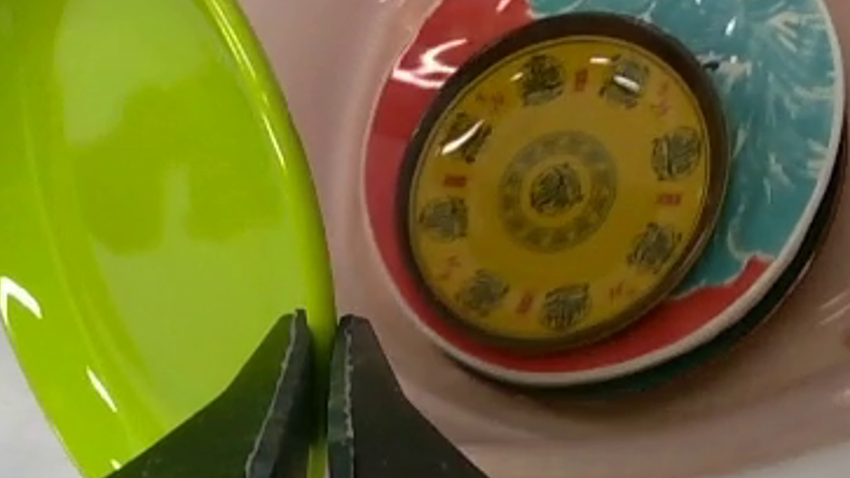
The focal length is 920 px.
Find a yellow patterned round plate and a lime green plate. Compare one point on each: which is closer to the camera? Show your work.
Yellow patterned round plate: at (563, 174), depth ≈ 39.3 cm
Lime green plate: at (132, 162), depth ≈ 21.5 cm
Comparison: 21.5 < 39.3
Closer to the camera: lime green plate
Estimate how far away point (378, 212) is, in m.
0.434
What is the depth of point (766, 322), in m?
0.364
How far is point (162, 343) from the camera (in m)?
0.223
